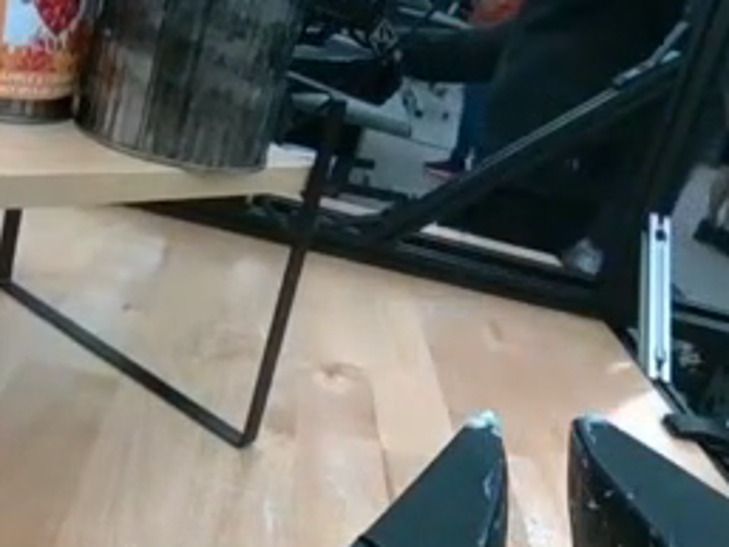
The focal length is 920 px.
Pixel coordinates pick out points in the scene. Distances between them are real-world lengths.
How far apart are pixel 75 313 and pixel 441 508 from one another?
50.1 cm

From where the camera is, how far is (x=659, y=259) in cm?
77.1

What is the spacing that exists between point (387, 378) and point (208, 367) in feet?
0.38

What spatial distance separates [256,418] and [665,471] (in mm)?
386

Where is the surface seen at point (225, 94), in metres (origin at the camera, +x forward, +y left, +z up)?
(0.347, 0.051, 0.066)

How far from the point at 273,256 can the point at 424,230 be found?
15.3cm

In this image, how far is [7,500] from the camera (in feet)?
1.24

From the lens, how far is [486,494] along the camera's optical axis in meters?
0.08

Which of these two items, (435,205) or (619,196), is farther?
(619,196)

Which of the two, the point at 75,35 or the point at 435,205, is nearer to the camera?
the point at 75,35

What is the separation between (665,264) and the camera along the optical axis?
0.77 metres

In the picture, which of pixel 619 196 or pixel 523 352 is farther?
pixel 619 196

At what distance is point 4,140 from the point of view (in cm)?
32.3

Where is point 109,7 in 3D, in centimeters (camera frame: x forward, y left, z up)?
(34.2, 9.1, 9.6)

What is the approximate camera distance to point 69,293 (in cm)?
57.3

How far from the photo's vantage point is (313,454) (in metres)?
0.47

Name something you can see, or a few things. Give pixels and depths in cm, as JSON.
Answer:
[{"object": "table", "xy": [466, 384], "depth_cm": 60.6}]

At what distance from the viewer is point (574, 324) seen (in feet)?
2.57
